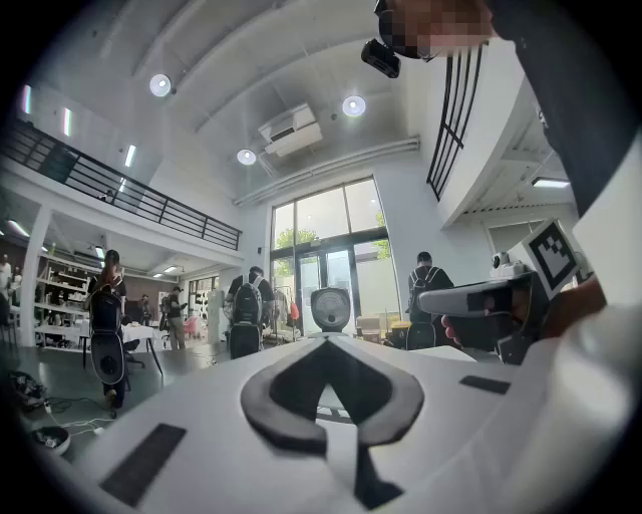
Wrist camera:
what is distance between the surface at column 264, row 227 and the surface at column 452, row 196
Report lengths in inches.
194 in
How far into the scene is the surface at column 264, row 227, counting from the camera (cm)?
469 cm
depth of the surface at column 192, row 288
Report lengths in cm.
607 cm
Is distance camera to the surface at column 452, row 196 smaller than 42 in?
No
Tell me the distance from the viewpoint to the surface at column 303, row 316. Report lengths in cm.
386 cm
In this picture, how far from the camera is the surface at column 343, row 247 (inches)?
152 in
